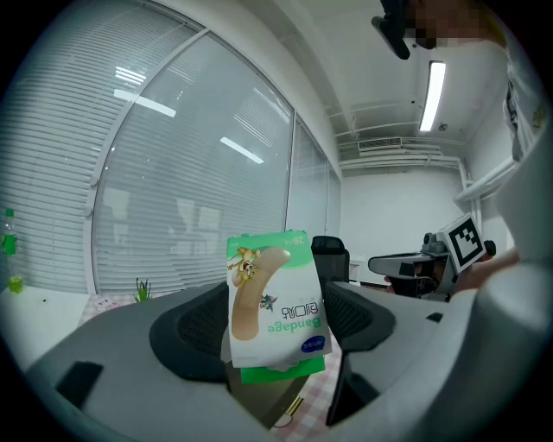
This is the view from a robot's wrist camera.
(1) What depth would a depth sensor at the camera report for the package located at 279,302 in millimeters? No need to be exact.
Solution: 79 mm
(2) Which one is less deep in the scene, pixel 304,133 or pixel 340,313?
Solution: pixel 340,313
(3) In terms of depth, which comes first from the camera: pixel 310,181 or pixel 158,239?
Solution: pixel 158,239
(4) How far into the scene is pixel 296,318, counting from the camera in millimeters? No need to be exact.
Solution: 76 mm
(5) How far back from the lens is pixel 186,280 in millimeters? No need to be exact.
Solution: 476 mm
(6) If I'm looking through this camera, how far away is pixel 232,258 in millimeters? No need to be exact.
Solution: 93 mm
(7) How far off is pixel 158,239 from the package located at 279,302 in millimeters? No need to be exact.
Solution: 555 mm
